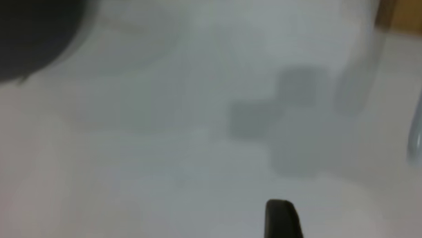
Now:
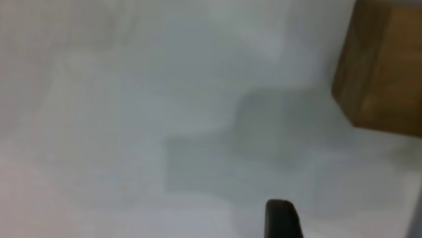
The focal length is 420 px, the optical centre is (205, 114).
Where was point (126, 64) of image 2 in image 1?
[216, 33]
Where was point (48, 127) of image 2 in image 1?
[157, 79]
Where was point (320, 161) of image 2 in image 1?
[355, 107]
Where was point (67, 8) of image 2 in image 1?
out of view
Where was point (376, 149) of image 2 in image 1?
[397, 97]
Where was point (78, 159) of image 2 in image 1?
[176, 103]
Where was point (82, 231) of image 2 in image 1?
[174, 161]
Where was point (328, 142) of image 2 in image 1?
[360, 92]
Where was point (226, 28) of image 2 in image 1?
[287, 6]
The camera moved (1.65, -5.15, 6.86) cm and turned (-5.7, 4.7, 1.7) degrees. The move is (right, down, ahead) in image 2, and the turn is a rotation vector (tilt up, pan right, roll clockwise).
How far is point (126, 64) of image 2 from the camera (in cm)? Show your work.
Match in image 1: (216, 33)
Lens distortion: small
Corrected for the turn = (216, 33) rotated by (5.7, -4.7, -1.7) degrees = (178, -11)
Shift in y = -11 - 64 = -75 px
Pixels from centre = -11 - 114 = -125 px
Depth = (focal length * move down - pixels from centre * move ahead) / shift = (420 * (-5.15) - (-125) * 6.86) / (-75) = (-2163 - (-857.5)) / (-75) = -1305.5 / (-75) = 17.4 cm
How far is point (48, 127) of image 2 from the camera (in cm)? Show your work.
Match in image 1: (157, 79)
Lens distortion: small
Corrected for the turn = (157, 79) rotated by (5.7, -4.7, -1.7) degrees = (119, 38)
Shift in y = 38 - 127 = -89 px
Pixels from centre = 38 - 114 = -76 px
Depth = (focal length * move down - pixels from centre * move ahead) / shift = (420 * (-5.15) - (-76) * 6.86) / (-89) = (-2163 - (-521.36)) / (-89) = -1641.64 / (-89) = 18.4 cm
